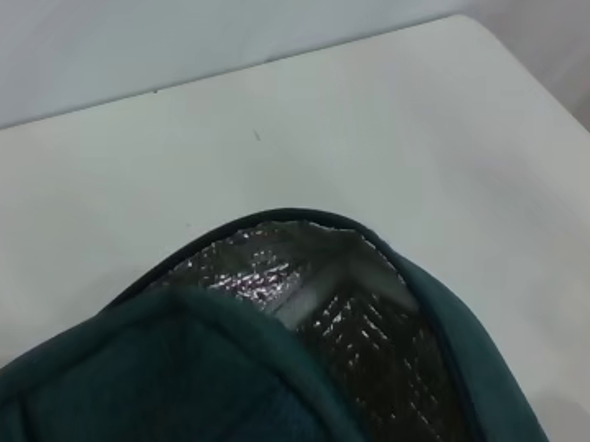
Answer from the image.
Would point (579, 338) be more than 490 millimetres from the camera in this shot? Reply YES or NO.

YES

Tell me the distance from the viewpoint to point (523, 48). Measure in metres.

Estimated at 1.118 metres.

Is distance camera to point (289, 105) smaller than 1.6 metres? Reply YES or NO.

YES

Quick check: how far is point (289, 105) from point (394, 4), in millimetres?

Best guess: 140 millimetres.

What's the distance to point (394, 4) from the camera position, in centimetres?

Maybe 71.5 centimetres.

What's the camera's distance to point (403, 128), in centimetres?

Looks like 68.5 centimetres.

